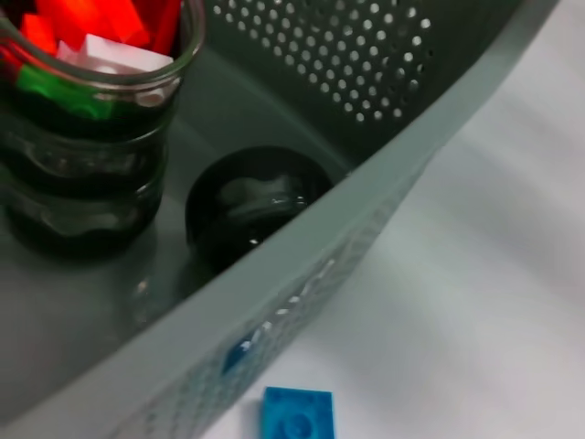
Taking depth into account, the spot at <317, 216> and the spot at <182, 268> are 17 centimetres apart.
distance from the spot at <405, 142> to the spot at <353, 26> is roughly 19 centimetres
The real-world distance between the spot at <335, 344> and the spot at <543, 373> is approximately 12 centimetres.
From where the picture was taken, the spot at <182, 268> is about 29 centimetres away.
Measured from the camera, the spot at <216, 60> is 39 centimetres away.
